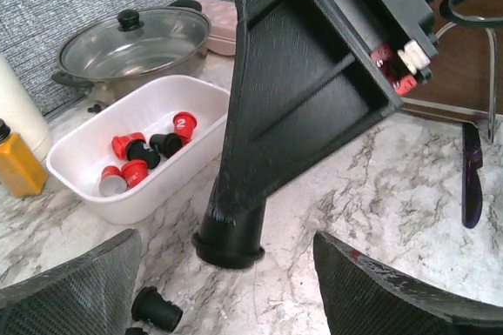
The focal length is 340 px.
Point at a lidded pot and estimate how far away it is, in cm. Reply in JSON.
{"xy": [133, 43], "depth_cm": 64.9}
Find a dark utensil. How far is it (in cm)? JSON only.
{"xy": [471, 172], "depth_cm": 41.5}
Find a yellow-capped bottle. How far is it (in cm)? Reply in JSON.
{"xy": [8, 156], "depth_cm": 41.9}
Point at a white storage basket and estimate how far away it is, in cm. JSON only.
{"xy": [82, 164], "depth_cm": 47.6}
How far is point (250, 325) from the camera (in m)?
0.32
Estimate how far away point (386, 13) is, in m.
0.11
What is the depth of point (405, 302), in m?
0.07
